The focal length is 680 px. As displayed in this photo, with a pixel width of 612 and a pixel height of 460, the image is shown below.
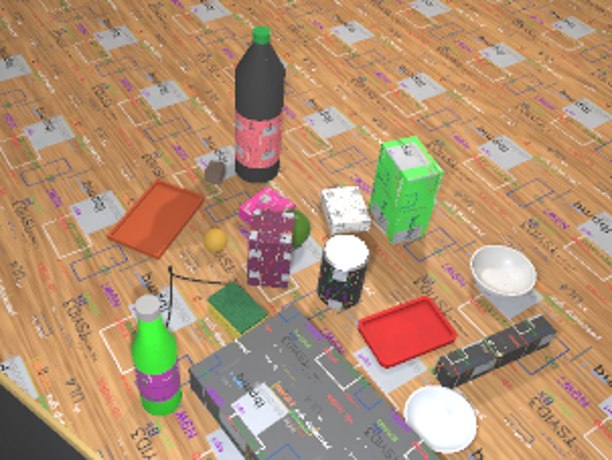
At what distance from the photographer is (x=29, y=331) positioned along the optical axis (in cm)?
106.2

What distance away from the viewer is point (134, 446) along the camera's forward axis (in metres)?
0.954

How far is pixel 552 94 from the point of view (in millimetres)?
1594

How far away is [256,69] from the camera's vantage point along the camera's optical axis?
114.3 centimetres

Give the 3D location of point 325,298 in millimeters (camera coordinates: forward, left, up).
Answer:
(1130, -31, -113)

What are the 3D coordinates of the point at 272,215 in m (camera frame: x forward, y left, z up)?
(1.112, 0.054, 0.023)

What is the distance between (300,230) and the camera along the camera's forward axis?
1.178 metres

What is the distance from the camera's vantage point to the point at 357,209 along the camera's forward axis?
4.123 feet

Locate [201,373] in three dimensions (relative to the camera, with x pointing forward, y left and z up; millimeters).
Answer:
(977, 149, -205)

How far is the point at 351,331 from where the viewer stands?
3.650 feet

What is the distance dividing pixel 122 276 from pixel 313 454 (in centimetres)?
45.2

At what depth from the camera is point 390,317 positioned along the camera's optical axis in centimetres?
113.4

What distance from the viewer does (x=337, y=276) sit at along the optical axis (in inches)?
42.28
